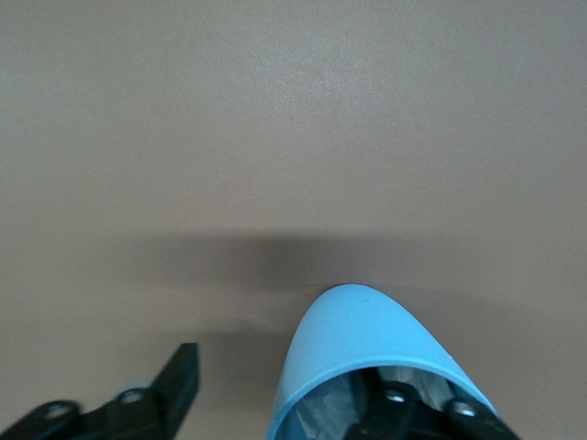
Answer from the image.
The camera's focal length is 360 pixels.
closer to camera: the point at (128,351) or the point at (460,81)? The point at (460,81).
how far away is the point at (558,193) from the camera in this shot ~19.7cm.
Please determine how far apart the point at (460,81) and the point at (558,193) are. ~8.4cm.
